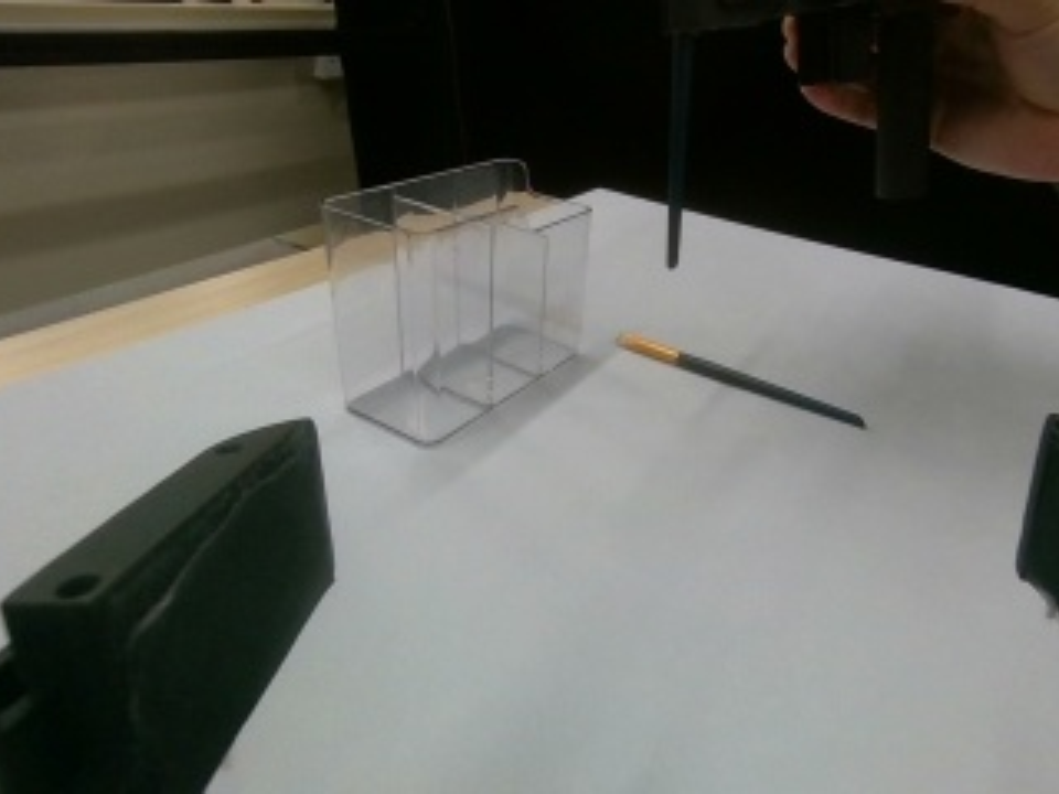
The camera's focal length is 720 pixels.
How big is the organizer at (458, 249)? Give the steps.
Physical size ~ 12.4 cm
Opposite edges: (450, 170), (481, 416)
Apparent size = sqrt((481 - 450)**2 + (416 - 170)**2) = 248 px
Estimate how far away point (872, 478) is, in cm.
33.2
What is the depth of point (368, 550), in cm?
26.4
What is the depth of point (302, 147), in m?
1.679
